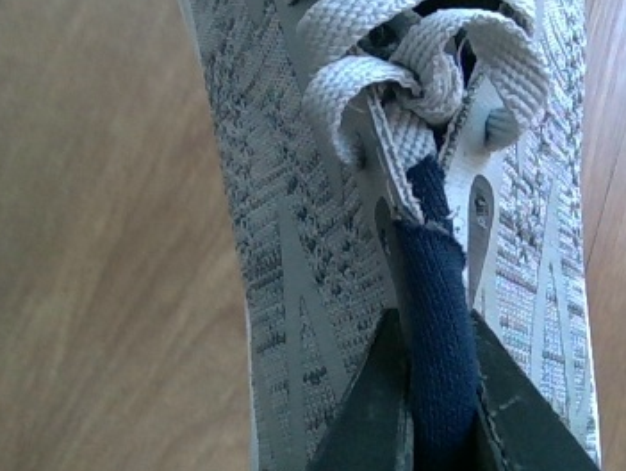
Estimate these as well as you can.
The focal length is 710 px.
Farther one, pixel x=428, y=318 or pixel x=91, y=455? pixel x=91, y=455
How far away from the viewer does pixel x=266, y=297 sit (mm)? 116mm
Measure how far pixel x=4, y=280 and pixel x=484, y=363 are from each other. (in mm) 293mm
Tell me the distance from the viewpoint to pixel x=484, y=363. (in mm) 81mm
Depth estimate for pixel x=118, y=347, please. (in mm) 327mm
